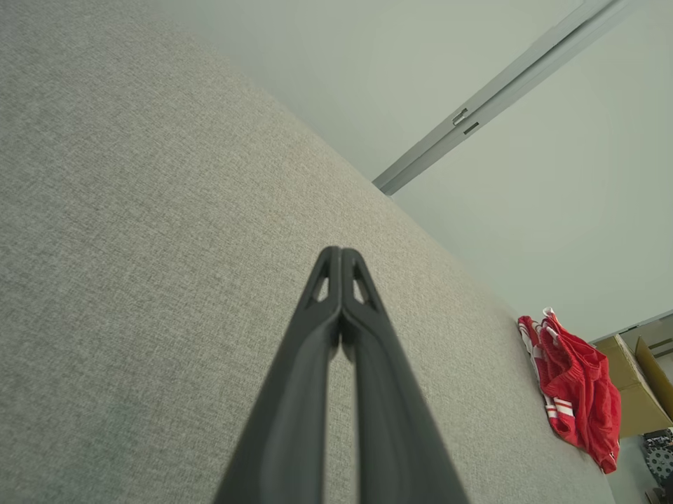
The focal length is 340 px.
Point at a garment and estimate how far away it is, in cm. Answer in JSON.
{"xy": [574, 391], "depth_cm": 45.2}
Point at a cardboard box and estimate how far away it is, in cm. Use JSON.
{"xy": [641, 384], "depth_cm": 101.6}
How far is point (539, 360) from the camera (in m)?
0.520
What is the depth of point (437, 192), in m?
0.885
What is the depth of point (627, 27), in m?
0.639
